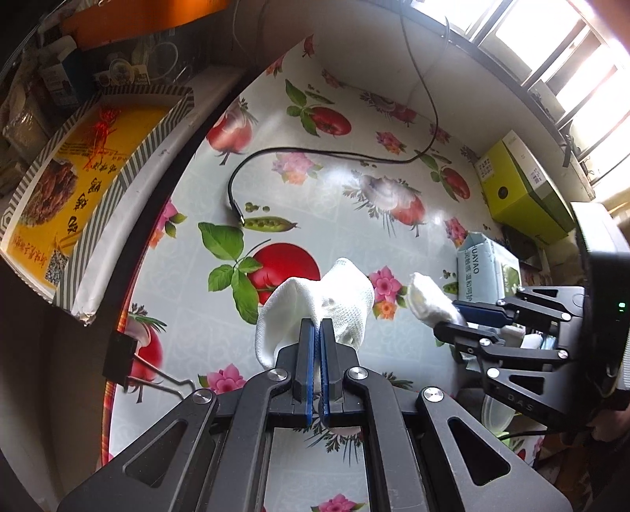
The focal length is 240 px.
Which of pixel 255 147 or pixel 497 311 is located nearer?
pixel 497 311

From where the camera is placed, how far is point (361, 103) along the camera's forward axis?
368 millimetres

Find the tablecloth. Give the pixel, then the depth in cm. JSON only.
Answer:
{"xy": [315, 189], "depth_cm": 26.8}

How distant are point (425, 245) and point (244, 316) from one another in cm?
22.8

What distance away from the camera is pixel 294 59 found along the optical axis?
277 millimetres

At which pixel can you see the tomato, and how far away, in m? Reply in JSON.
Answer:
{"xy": [286, 266], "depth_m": 0.229}

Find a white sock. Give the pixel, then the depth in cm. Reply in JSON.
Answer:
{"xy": [315, 303], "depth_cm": 12.0}

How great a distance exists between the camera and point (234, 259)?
217mm

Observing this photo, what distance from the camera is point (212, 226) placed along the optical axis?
22.1 cm

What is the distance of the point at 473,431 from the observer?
47 mm

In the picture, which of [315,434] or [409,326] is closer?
[315,434]

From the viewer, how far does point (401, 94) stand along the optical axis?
0.366m

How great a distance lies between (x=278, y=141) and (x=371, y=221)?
0.505 ft

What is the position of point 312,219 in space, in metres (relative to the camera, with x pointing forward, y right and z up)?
(0.254, -0.001, 0.047)

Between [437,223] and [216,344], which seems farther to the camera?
[437,223]

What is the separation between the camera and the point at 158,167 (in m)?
0.236

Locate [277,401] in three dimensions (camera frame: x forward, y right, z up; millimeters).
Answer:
(71, -12, -46)

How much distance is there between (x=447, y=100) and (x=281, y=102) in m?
0.327

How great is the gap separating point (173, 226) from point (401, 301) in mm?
247

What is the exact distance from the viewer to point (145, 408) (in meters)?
0.149
